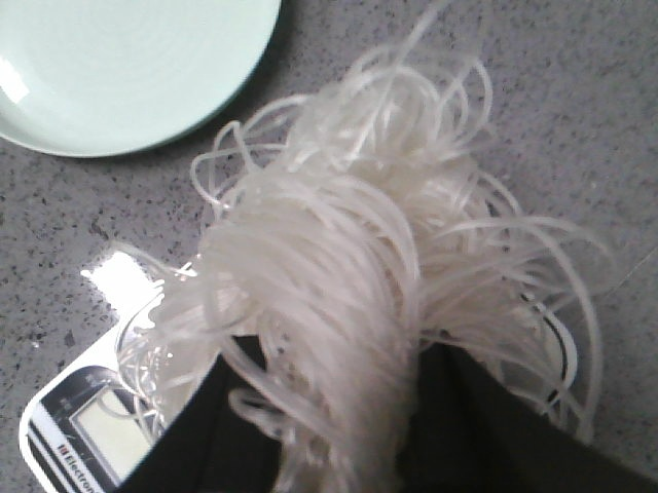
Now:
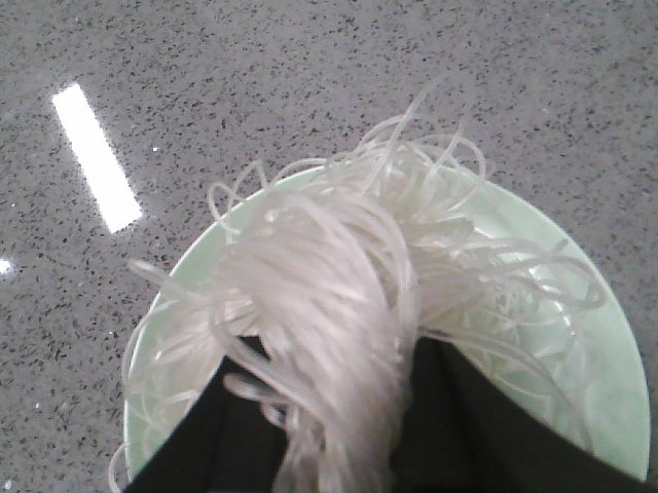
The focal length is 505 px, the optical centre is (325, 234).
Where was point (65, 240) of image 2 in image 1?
out of view
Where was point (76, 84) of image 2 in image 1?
out of view
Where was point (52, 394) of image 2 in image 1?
out of view
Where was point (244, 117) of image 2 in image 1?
out of view
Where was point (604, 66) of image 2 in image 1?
out of view
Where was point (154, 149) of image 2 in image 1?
out of view
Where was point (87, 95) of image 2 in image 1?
out of view
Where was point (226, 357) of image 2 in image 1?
on the gripper
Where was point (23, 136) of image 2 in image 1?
out of view
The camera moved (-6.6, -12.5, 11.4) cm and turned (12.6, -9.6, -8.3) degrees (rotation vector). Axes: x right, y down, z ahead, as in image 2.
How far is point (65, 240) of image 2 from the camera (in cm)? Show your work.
Match in image 1: out of view, so can't triangulate
Depth by eye ≈ 25.0 cm
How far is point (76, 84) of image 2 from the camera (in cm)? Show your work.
Match in image 1: out of view, so can't triangulate
Depth by eye ≈ 29.8 cm
